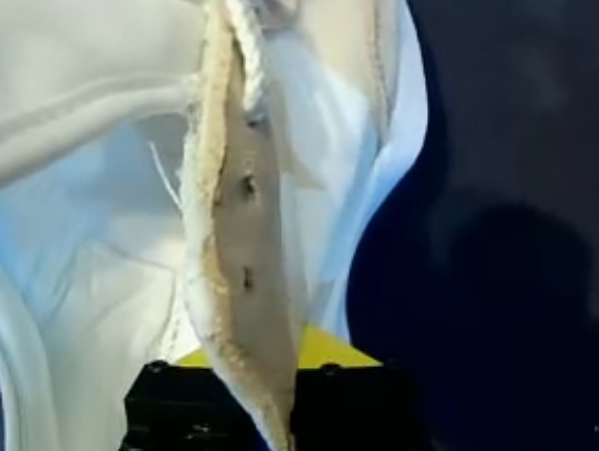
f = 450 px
Quick one: depth of the spot at (591, 242)? 18.3 cm
i need the depth for the spot at (223, 403) 7.8 cm
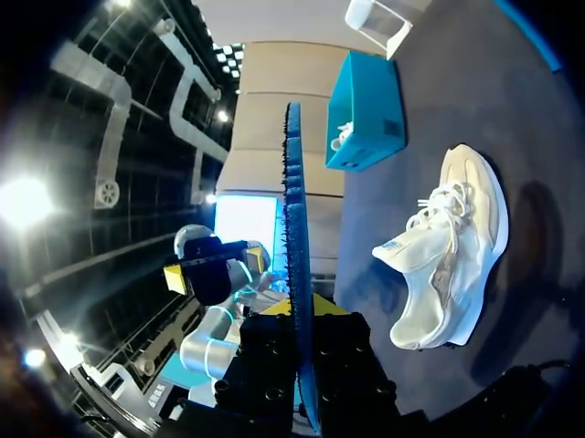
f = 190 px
Quick one: depth of the spot at (236, 119)? 216.3 cm
i need the depth for the spot at (226, 114) 482.0 cm
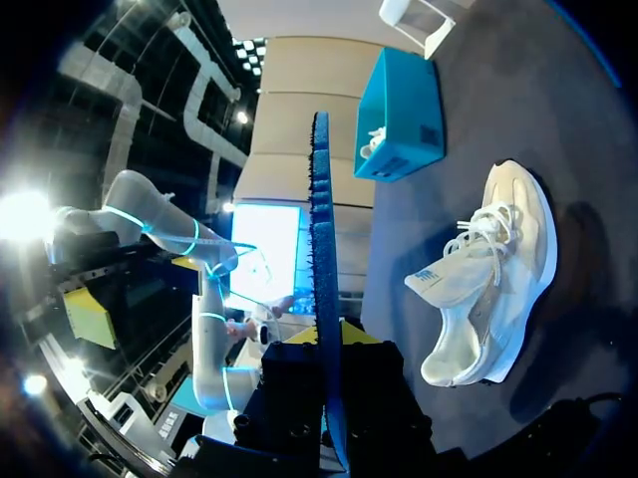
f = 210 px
Quick one: depth of the spot at (478, 251)? 16.9 cm
i need the depth for the spot at (420, 321) 44.9 cm
